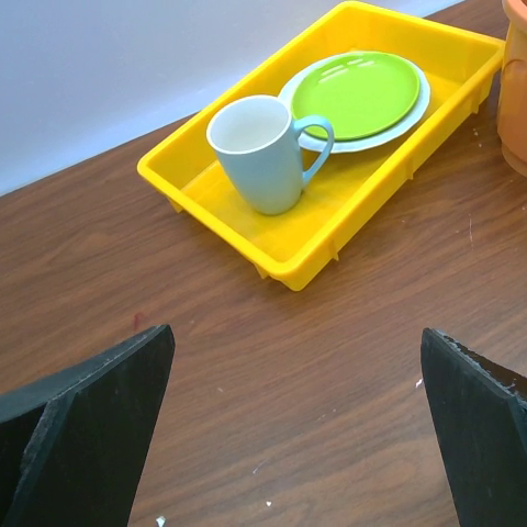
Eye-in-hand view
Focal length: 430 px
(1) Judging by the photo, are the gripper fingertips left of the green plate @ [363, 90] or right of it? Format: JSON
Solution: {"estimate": "left"}
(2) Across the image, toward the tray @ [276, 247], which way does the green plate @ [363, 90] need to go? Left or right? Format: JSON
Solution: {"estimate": "left"}
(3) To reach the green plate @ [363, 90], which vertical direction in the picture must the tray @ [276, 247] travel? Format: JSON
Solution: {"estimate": "up"}
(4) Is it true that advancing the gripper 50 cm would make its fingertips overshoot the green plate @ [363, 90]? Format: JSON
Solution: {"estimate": true}
